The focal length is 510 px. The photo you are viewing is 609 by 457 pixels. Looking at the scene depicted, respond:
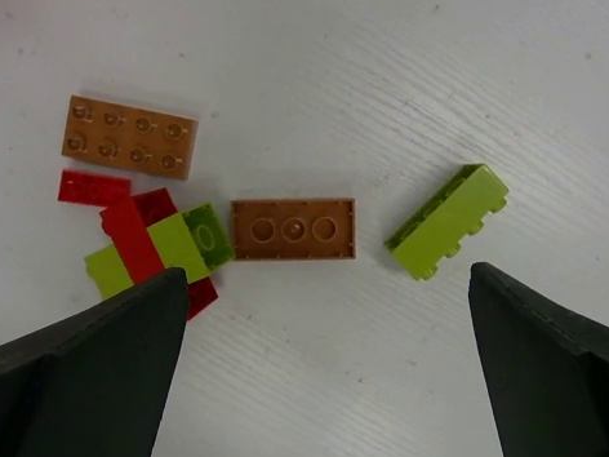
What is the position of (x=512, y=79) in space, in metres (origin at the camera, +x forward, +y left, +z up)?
(0.263, -0.112, 0.080)

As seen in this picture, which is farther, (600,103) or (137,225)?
(600,103)

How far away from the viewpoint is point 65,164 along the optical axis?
0.277 meters

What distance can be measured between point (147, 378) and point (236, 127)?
0.566 ft

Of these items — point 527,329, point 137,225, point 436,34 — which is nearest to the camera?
point 527,329

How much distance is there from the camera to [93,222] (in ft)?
0.918

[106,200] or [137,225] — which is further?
[106,200]

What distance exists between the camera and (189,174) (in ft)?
0.902

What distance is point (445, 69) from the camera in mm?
264

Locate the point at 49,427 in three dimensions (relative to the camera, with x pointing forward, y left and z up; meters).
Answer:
(0.085, 0.040, -0.032)

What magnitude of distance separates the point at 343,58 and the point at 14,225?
0.641 feet

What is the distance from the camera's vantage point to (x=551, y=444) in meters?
0.088

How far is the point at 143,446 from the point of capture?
12.2 centimetres

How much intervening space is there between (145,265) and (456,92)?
0.591ft

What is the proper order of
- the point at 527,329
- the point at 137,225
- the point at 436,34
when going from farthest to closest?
the point at 436,34 > the point at 137,225 > the point at 527,329

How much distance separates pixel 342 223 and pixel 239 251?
5.5cm

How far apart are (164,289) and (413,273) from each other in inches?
5.67

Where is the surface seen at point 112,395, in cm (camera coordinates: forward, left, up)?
(10.6, 3.8, -3.3)

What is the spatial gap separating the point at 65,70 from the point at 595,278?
0.308 meters

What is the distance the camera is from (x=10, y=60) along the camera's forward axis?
27.2 centimetres

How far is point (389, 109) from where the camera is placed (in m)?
0.268

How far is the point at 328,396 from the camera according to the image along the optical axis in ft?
0.940
